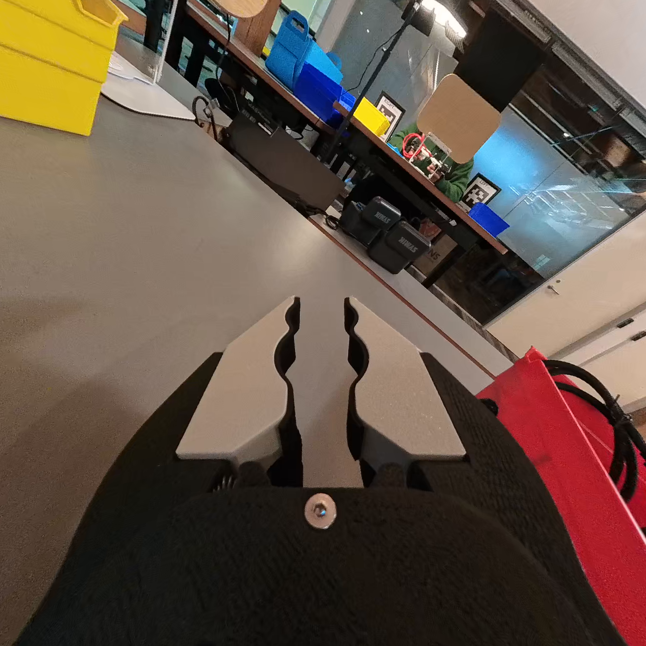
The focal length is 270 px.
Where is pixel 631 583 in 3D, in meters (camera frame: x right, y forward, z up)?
(0.125, 0.110, -0.106)

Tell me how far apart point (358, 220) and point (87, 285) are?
1.439 feet

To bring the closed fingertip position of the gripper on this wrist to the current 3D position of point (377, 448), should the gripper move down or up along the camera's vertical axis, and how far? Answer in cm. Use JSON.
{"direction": "down", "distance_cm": 4.5}

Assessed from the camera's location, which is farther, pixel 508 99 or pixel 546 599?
pixel 508 99

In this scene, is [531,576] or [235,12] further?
[235,12]

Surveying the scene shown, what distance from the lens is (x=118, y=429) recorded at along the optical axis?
125 millimetres

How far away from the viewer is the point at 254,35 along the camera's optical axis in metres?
2.154

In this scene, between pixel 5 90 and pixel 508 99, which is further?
pixel 508 99

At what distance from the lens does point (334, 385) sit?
230 millimetres

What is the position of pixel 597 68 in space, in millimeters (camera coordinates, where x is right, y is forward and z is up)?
(2535, 2504, 2354)

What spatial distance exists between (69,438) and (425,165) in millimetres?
2129

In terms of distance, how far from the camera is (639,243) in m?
2.957

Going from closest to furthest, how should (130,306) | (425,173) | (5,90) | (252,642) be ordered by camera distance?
1. (252,642)
2. (130,306)
3. (5,90)
4. (425,173)

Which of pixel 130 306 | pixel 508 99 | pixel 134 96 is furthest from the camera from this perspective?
pixel 508 99

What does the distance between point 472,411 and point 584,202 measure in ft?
14.031

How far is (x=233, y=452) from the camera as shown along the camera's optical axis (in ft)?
0.209

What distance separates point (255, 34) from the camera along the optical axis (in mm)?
2153

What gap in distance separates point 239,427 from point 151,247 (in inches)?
7.89

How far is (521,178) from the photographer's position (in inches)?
120.74

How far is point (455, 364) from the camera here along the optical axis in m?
0.416

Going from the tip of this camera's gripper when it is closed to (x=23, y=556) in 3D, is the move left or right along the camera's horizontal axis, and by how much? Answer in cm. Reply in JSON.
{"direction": "left", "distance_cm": 9.8}

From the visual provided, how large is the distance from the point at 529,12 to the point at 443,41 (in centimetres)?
248.6

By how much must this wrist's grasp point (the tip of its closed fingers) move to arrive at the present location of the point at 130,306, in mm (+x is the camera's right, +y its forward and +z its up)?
(-120, 15, -3)

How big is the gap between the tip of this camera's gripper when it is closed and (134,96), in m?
0.447

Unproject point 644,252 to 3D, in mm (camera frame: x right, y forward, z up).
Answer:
(3529, 2978, 771)

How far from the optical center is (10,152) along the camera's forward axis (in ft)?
0.629

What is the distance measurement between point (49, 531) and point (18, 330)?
9.0 centimetres
